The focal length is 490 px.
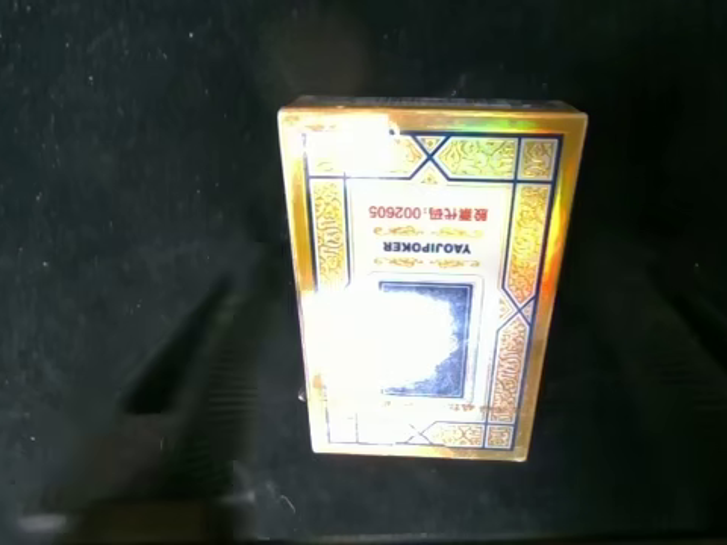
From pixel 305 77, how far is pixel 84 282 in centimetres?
8.6

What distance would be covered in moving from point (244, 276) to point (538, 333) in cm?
7.7

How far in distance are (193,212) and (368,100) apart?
0.182ft

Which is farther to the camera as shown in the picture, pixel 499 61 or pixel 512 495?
pixel 512 495

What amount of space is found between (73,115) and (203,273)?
4.8 cm

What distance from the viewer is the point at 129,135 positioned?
0.395 ft

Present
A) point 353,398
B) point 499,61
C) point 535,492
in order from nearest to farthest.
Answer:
point 499,61
point 353,398
point 535,492

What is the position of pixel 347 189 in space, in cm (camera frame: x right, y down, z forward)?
(-0.3, -1.7, 10.2)

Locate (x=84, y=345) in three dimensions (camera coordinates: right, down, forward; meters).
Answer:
(-0.084, 0.022, 0.153)

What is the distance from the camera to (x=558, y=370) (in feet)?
0.457

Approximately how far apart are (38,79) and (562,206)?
12.1 cm

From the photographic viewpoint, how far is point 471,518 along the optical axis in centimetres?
17.3

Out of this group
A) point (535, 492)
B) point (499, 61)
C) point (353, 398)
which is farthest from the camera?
point (535, 492)

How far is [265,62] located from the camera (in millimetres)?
109

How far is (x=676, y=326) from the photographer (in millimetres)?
89

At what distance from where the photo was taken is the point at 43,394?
165 millimetres

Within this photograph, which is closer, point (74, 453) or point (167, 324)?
point (167, 324)

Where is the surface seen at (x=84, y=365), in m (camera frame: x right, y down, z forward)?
(-0.087, 0.029, 0.157)

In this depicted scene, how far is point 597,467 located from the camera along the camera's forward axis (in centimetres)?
15.6

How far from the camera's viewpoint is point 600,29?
0.098 metres

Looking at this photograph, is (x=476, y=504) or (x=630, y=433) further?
(x=476, y=504)

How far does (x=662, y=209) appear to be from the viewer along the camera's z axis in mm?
114

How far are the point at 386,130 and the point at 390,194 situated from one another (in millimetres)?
13
